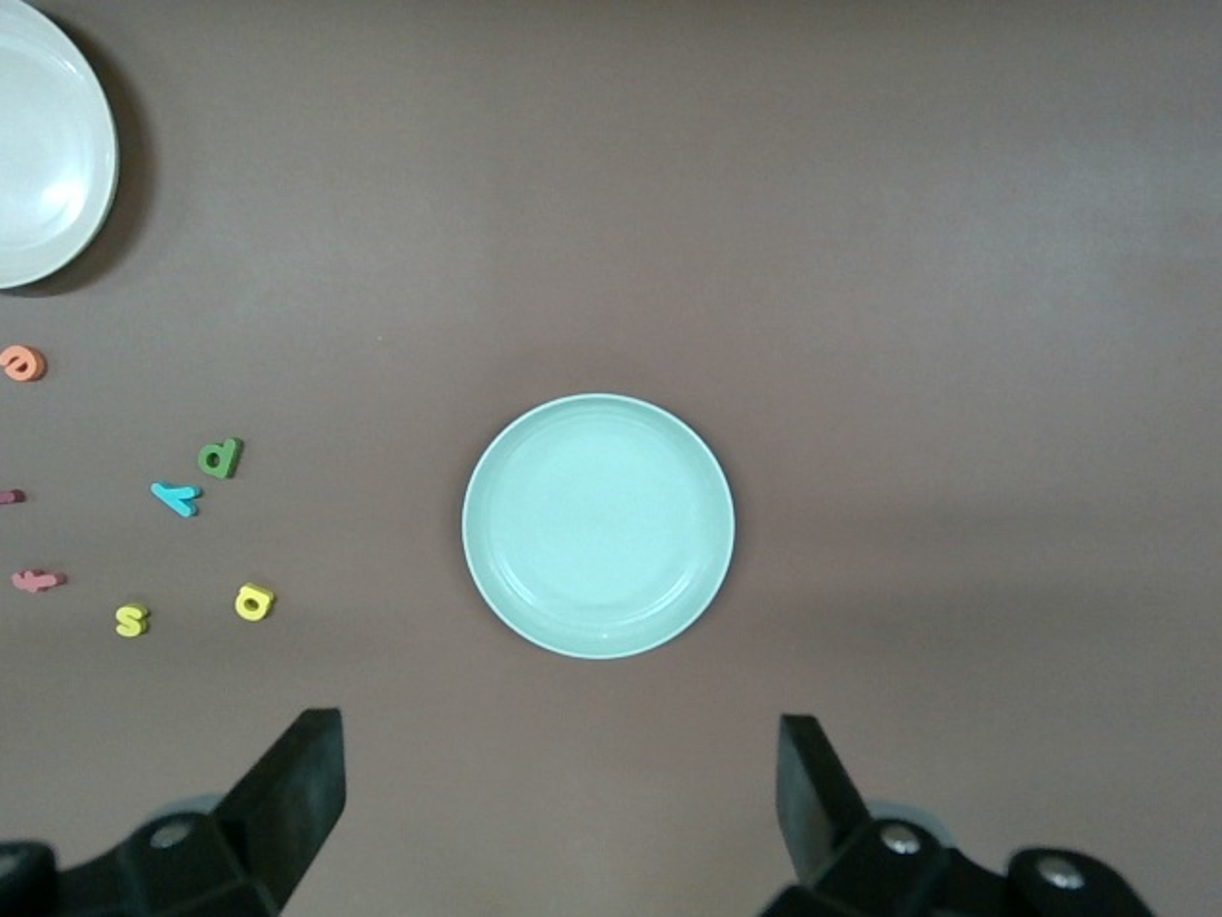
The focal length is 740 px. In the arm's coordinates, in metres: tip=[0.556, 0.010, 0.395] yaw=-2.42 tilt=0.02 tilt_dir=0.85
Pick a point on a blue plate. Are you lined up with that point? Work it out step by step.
Blue plate: pixel (600, 507)
Where the gripper would land: (605, 479)
Gap right in the image ≈ -0.004 m
Gap up in the image ≈ -0.022 m
Image right, in the arm's axes = (cos(yaw), sin(yaw)) = (cos(-2.42), sin(-2.42)) = (-0.751, -0.661)
Image up, in the arm's axes = (-sin(yaw), cos(yaw)) = (0.661, -0.751)
Move = gap right · image right + gap up · image up = -0.004 · (-0.751, -0.661) + (-0.022) · (0.661, -0.751) = (-0.012, 0.019) m
Goal = tip + move = (0.556, 0.010) + (-0.012, 0.019) = (0.544, 0.029) m
Length of the move = √((-0.012)² + 0.019²) = 0.022 m
Lined up (within 0.02 m)? 0.022 ≥ 0.02, so no
